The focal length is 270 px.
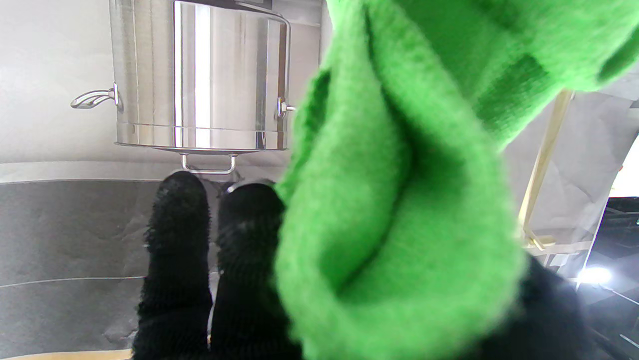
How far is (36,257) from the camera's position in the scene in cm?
43.0

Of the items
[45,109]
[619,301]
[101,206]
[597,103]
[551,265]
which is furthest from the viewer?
[619,301]

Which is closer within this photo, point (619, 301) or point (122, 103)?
point (122, 103)

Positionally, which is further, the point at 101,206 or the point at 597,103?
the point at 597,103

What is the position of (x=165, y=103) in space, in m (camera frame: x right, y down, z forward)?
(-0.241, -0.133, 0.447)

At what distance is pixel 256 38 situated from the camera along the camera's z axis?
464 mm

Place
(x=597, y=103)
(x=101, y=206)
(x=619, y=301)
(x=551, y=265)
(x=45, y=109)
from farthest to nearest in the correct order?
(x=619, y=301) → (x=551, y=265) → (x=597, y=103) → (x=101, y=206) → (x=45, y=109)

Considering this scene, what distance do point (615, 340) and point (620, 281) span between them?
2.754 feet

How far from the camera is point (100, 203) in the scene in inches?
17.51

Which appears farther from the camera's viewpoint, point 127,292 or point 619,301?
point 619,301

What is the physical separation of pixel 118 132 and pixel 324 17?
40.0cm

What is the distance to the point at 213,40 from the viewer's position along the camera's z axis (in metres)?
0.449

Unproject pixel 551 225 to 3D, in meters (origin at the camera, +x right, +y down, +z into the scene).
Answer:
(0.822, 0.143, 0.925)

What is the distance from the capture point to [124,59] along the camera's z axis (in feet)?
1.375

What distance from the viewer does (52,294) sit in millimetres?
448

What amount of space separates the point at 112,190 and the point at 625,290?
4836mm

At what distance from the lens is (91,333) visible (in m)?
0.475

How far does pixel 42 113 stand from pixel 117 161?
114 mm

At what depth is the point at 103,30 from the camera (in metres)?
0.398

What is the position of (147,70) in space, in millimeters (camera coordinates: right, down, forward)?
(-263, -182, 433)

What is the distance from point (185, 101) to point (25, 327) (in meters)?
0.464

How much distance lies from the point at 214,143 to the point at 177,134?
2.35 inches

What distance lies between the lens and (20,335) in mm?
444
